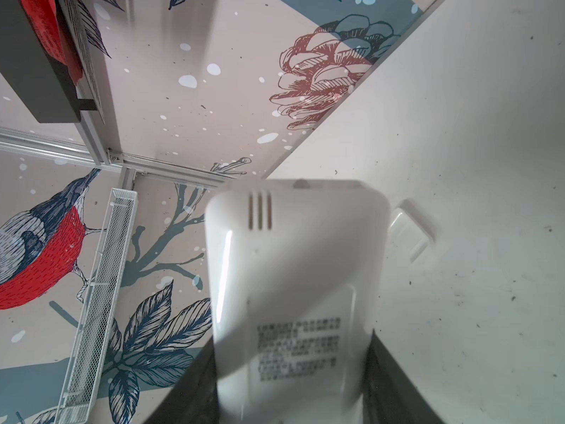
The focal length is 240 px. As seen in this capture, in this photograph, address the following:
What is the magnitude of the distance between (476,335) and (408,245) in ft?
0.296

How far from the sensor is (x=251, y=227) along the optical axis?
63mm

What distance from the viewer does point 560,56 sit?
0.524 ft

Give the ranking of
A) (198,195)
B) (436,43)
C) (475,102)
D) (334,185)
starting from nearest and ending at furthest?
(334,185)
(475,102)
(436,43)
(198,195)

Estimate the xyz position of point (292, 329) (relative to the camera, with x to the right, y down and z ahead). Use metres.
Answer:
(0.003, 0.033, 0.073)

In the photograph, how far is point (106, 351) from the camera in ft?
1.863

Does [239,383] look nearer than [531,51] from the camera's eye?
Yes

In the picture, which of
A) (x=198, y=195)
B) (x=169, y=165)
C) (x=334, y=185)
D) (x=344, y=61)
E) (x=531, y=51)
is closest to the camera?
(x=334, y=185)

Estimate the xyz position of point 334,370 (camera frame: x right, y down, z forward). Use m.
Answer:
(0.018, 0.050, 0.079)

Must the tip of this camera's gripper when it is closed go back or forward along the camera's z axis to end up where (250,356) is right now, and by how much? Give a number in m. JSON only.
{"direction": "back", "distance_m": 0.020}

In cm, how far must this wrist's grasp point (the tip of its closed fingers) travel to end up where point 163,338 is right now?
70.4

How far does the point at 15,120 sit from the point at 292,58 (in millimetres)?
638

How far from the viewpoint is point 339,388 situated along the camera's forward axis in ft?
0.268

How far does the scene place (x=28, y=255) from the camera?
1.914 feet

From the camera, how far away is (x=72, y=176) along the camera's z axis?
2.126 feet

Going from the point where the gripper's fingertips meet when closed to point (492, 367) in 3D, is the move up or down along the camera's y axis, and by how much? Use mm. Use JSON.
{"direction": "down", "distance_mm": 61}

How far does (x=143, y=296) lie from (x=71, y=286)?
15.6cm

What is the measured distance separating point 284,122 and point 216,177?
1.136 feet

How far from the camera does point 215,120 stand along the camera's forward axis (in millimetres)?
539

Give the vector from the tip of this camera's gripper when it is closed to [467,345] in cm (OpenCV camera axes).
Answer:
(14.9, 5.3, 9.4)

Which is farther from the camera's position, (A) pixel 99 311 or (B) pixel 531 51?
(A) pixel 99 311

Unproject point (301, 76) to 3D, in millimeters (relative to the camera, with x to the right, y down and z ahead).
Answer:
(35, -222, 412)

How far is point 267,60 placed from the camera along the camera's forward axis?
391mm

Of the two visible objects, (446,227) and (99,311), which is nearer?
(446,227)

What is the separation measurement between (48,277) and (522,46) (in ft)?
2.917

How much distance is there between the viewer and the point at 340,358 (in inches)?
3.08

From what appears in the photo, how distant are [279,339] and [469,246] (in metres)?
0.204
